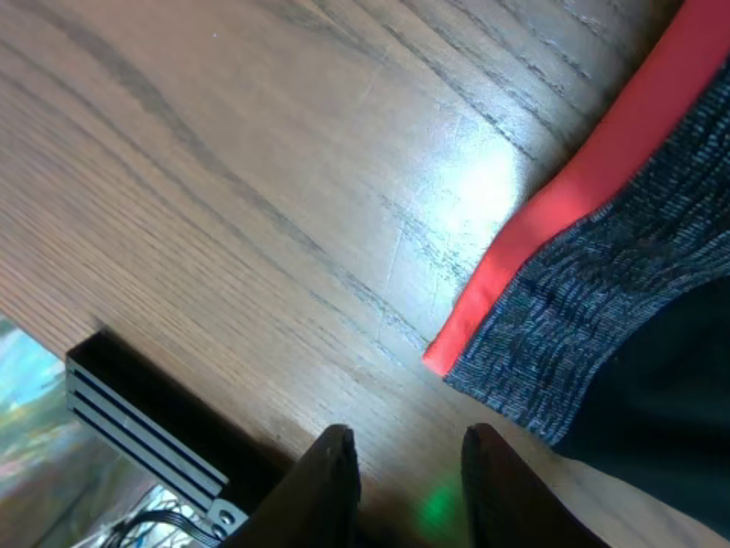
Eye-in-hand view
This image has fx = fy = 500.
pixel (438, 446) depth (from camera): 19 cm
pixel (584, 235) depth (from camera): 12 cm
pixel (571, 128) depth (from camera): 11 cm
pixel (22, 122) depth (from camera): 21 cm
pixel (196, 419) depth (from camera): 26 cm
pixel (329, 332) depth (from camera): 19 cm
